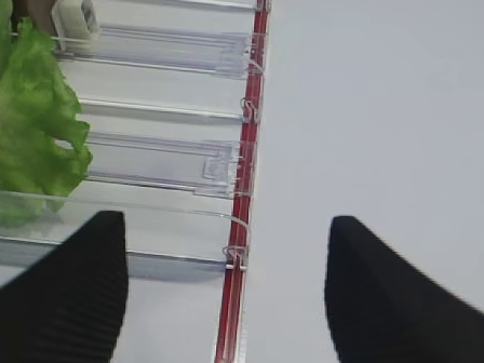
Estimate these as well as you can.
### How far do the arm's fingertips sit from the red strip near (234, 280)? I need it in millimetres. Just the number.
180

